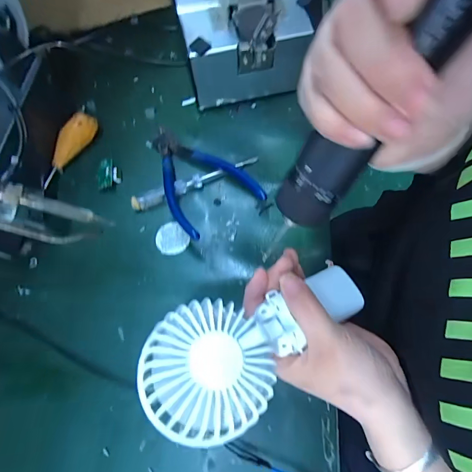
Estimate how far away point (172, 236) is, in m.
0.337
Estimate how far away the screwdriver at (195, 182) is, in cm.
35.3
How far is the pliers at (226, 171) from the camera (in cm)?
35.4
